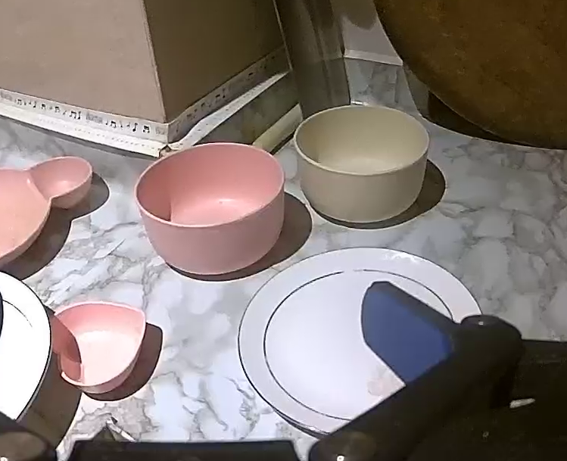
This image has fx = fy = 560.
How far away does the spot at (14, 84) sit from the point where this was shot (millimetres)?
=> The depth at the spot at (14, 84) is 547 millimeters.
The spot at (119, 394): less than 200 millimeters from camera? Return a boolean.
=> False
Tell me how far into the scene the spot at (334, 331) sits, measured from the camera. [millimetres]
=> The estimated depth of the spot at (334, 331) from the camera is 361 millimeters.
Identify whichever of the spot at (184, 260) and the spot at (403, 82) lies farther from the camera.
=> Of the two, the spot at (184, 260) and the spot at (403, 82), the farther is the spot at (403, 82).
